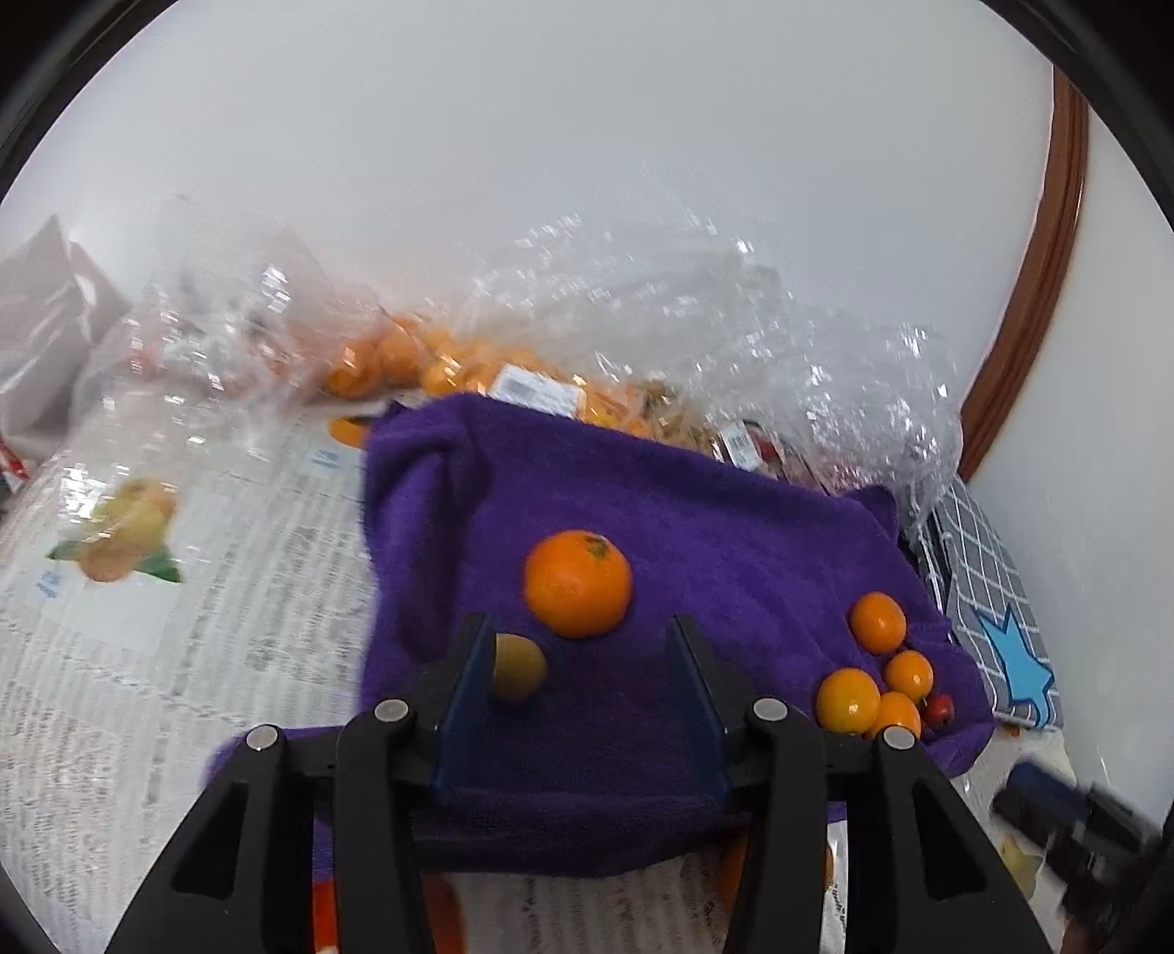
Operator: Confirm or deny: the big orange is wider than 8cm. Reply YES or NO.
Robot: NO.
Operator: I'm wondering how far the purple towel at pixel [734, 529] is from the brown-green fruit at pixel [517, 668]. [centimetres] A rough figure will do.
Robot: 19cm.
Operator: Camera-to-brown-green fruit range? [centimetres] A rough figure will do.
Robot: 14cm.
